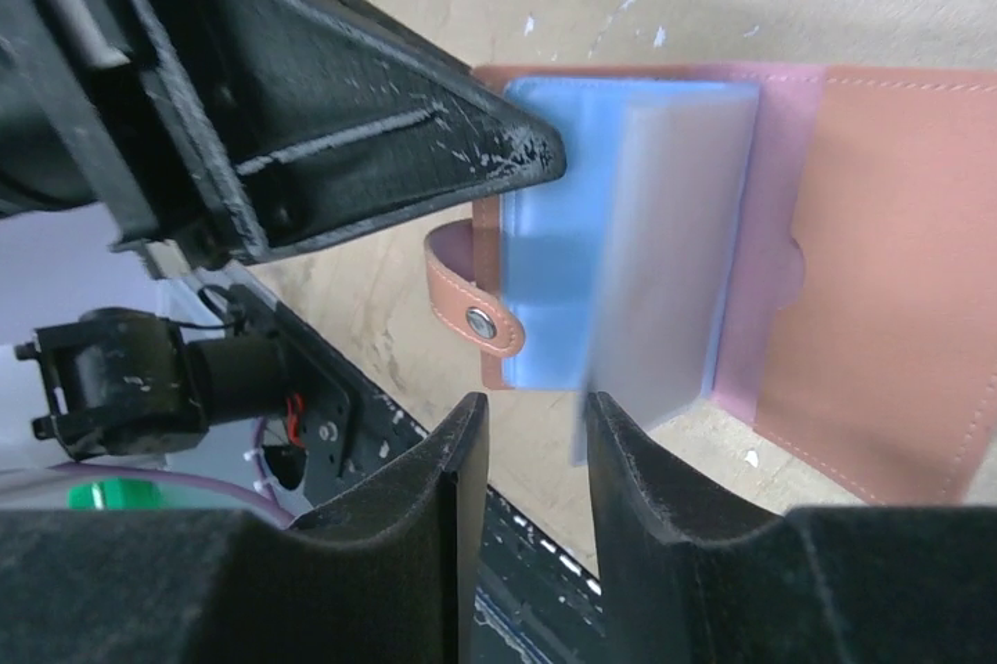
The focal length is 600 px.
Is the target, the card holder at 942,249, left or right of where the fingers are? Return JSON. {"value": "right"}
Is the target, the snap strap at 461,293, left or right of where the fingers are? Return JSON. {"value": "left"}
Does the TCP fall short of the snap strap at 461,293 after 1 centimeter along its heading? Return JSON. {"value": true}
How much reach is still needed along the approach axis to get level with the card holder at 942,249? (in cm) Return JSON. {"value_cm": 1.5}
